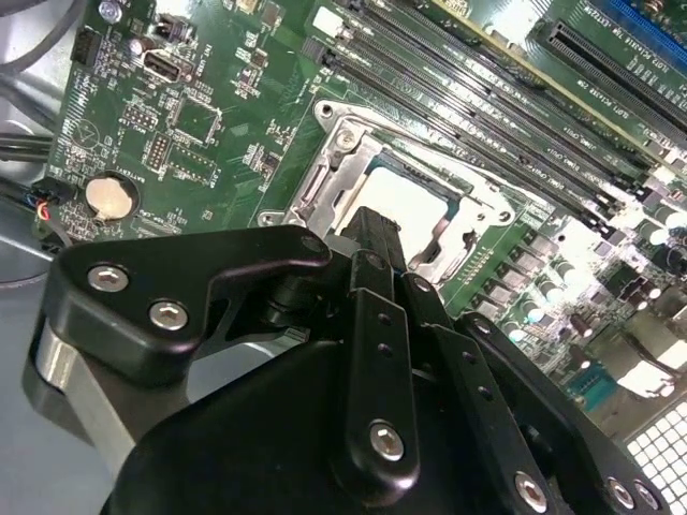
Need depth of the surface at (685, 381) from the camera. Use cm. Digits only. 20.8
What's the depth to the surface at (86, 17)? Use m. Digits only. 0.161
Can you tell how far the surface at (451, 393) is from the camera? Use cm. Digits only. 8.5
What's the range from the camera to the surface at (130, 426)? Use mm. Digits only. 62
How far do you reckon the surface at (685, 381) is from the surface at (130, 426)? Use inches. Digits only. 9.9
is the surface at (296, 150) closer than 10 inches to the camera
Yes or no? yes
